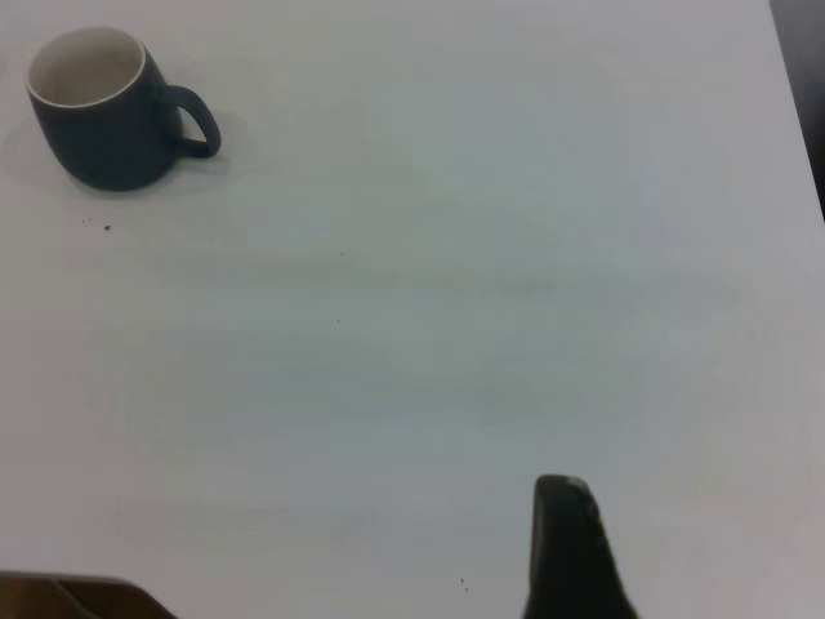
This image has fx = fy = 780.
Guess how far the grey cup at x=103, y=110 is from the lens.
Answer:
20.5 inches
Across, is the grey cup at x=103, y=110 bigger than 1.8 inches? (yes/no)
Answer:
yes
